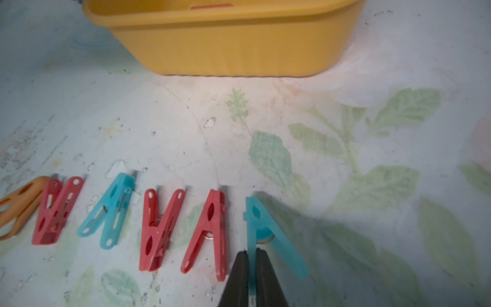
Determine if the end effector, advanced 1.7 cm along its pointing direction, would still be short of the red clothespin at column 212, row 218.
Answer:
yes
How far are you from the teal clothespin at column 110, row 210? Measure from the fingertips. Answer in a sentence.
Answer:
It measures 12.2 cm.
how much do we shift the wrist sideways to center the fingers on the red clothespin at column 212, row 218
Tell me briefly.
Answer:
Around 2.7 cm to the left.
